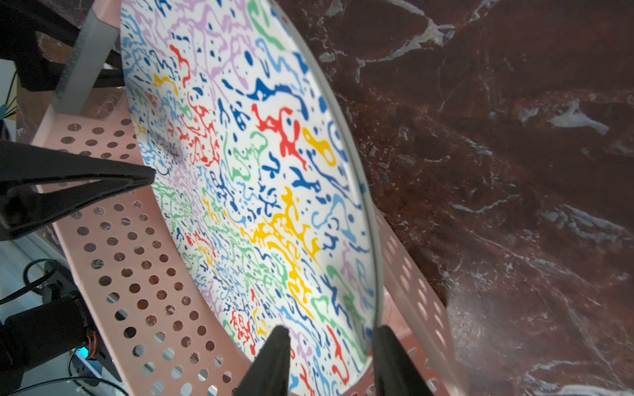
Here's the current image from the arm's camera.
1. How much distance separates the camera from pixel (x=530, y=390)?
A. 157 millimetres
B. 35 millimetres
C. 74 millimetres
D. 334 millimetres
A. 157 millimetres
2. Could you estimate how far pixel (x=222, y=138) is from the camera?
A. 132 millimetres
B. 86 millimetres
A. 132 millimetres
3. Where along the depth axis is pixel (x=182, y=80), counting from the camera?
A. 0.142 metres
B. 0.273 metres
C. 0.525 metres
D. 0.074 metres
A. 0.142 metres
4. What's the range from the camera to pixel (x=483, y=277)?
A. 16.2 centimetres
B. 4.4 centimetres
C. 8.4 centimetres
A. 16.2 centimetres
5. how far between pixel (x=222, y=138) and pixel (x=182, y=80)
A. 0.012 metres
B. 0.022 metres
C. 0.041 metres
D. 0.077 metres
C. 0.041 metres
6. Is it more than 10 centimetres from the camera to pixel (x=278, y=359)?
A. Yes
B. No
B. No
